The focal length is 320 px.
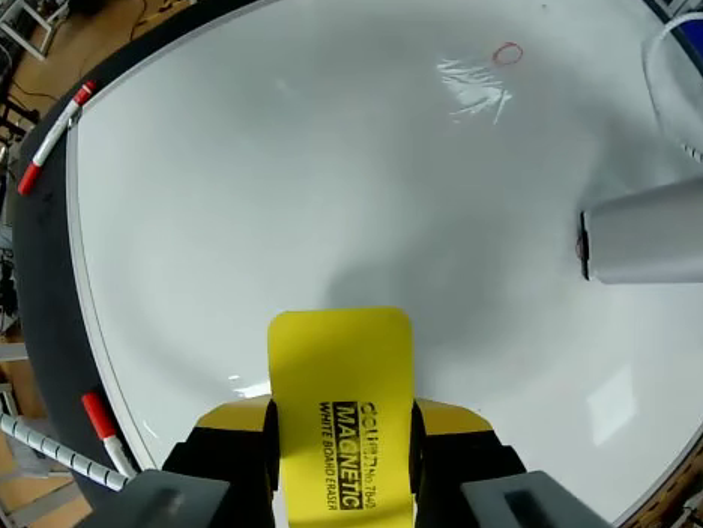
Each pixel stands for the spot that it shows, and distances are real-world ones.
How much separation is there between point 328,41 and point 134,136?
16.9 centimetres

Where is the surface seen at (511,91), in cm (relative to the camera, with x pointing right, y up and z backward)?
(11.8, 12.6, -18.6)

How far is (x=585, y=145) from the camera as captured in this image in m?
0.18

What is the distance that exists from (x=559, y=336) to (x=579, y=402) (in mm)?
53

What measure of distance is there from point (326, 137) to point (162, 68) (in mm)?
178

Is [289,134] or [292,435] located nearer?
[292,435]

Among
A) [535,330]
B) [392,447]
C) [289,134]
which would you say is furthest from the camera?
[289,134]

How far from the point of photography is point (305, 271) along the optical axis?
0.570 ft

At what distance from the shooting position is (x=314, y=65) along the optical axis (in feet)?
0.63

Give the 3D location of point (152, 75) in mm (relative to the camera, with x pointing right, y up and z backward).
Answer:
(-175, 166, -202)

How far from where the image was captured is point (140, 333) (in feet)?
0.56

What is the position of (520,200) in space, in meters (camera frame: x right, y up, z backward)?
(0.105, 0.039, -0.175)

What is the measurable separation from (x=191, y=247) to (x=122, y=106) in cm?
16.7

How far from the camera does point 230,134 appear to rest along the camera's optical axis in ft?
0.62

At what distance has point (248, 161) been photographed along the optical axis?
184 millimetres

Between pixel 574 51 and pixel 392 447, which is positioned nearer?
pixel 392 447

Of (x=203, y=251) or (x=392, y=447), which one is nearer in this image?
(x=392, y=447)

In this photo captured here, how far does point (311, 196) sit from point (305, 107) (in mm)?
64

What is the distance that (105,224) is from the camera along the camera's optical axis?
0.18 m

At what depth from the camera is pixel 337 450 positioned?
0.307 feet

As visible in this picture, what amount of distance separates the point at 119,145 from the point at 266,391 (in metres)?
0.22

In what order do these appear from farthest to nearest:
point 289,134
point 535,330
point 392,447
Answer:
point 289,134 > point 535,330 > point 392,447

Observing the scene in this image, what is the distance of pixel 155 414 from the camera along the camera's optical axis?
16.5 centimetres
